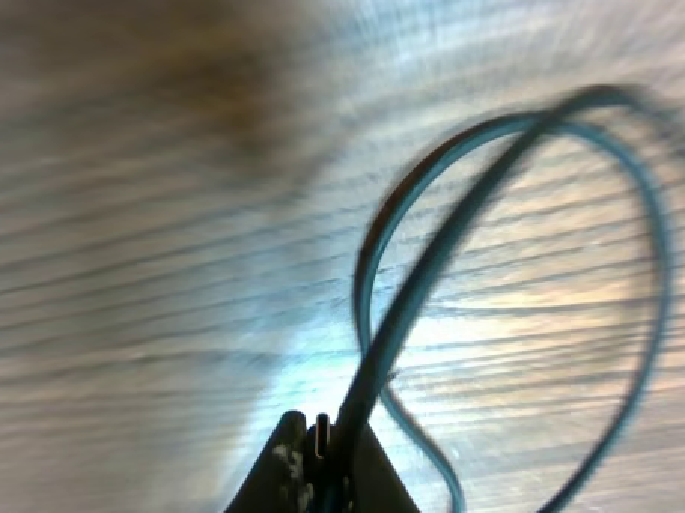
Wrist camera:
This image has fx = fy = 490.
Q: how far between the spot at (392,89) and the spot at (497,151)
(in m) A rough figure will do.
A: 0.03 m
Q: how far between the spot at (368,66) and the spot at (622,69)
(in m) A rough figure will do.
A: 0.06 m
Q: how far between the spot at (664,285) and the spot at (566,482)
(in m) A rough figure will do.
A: 0.09 m
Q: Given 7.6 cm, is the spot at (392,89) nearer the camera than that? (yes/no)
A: no
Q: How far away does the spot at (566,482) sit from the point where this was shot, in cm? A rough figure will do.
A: 19 cm
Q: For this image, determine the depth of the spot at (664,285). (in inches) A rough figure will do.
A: 6 in
